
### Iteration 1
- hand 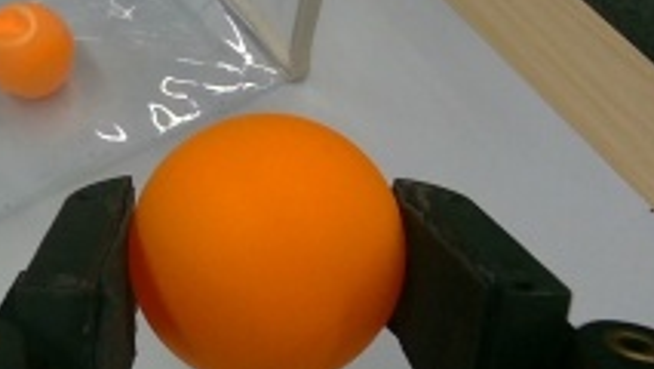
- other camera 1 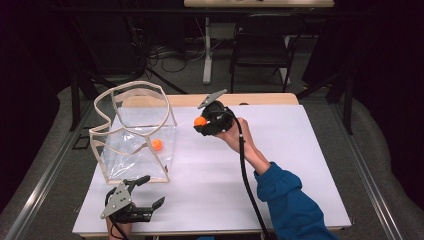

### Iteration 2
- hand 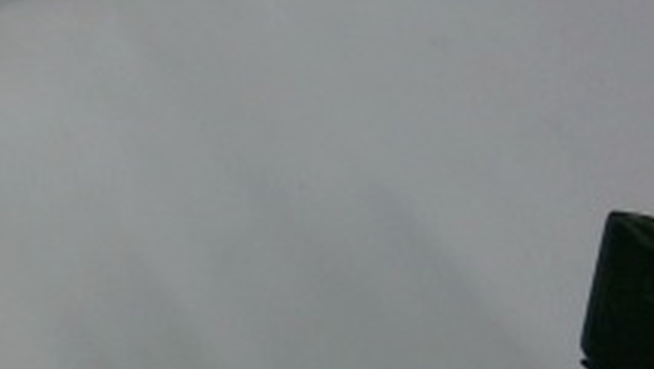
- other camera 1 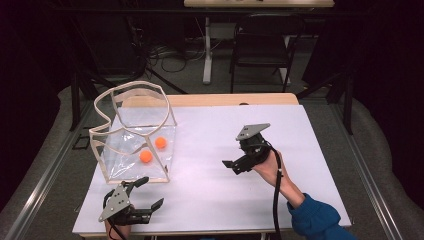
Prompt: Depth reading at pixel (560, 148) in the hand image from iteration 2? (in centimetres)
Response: 27.8 cm

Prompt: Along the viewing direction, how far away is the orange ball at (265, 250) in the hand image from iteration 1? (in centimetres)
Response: 7.3 cm

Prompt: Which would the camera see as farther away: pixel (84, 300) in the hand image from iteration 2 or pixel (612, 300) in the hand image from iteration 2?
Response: pixel (84, 300) in the hand image from iteration 2

